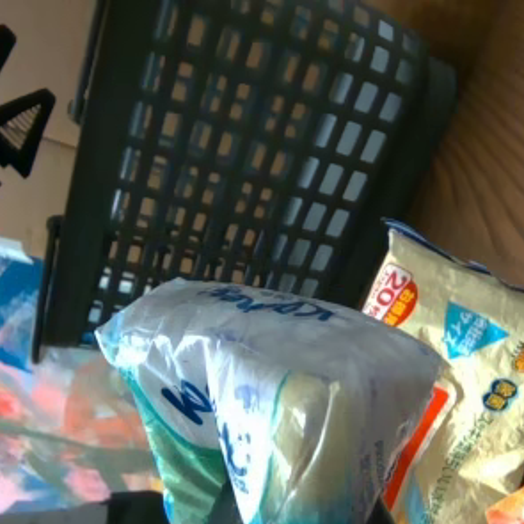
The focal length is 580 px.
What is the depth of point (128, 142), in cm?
43.0
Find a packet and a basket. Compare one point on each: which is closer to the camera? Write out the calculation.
Packet: pixel (514, 338), depth ≈ 25.4 cm
Basket: pixel (265, 109), depth ≈ 43.7 cm
Comparison: 25.4 < 43.7
Answer: packet
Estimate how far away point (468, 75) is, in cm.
46.1
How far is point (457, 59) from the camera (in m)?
0.486
